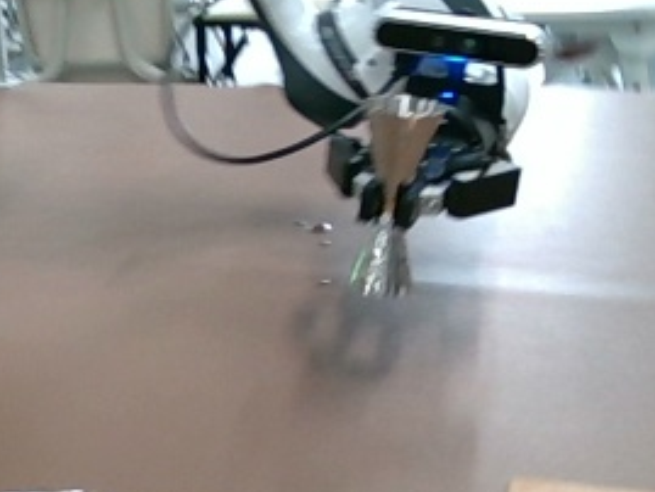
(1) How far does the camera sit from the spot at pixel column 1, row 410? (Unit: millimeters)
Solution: 570 millimeters
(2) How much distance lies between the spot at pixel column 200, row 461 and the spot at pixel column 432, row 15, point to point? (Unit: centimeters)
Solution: 32.6 centimeters
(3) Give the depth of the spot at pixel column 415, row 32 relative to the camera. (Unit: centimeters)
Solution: 63.6 centimeters
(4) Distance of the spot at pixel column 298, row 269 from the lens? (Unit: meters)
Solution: 0.807 meters
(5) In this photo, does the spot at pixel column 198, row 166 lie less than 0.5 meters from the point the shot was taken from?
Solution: No
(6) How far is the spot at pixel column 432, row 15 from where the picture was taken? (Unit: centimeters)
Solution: 64.3 centimeters
